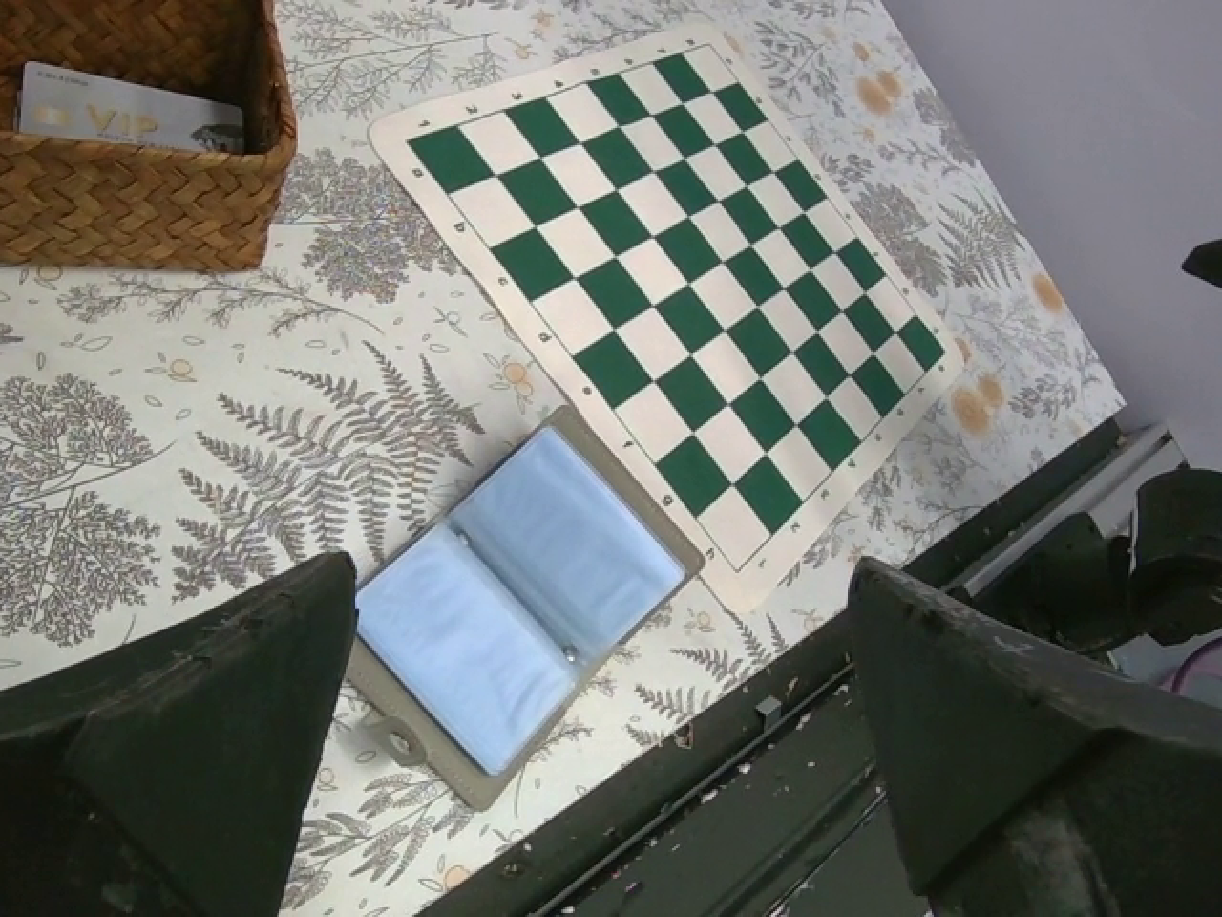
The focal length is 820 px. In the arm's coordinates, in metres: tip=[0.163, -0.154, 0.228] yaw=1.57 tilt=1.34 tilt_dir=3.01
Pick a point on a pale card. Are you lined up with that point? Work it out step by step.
Pale card: at (128, 115)
Where the gripper would land if lowered straight down: (333, 720)
Gap right in the picture ~ -0.128 m
Gap up in the picture ~ 0.247 m
Picture right, in the arm's axes = (cos(yaw), sin(yaw)) = (cos(1.57), sin(1.57)) = (0.001, 1.000)
Picture up, in the arm's axes = (-sin(yaw), cos(yaw)) = (-1.000, 0.001)
Move = gap right * picture right + gap up * picture up = -0.128 * (0.001, 1.000) + 0.247 * (-1.000, 0.001) = (-0.247, -0.128) m
New position = tip + move = (0.163, -0.154) + (-0.247, -0.128) = (-0.084, -0.282) m
Length of the move = sqrt((-0.247)**2 + (-0.128)**2) = 0.278 m
Lined up (within 0.02 m)? 0.278 >= 0.02, so no
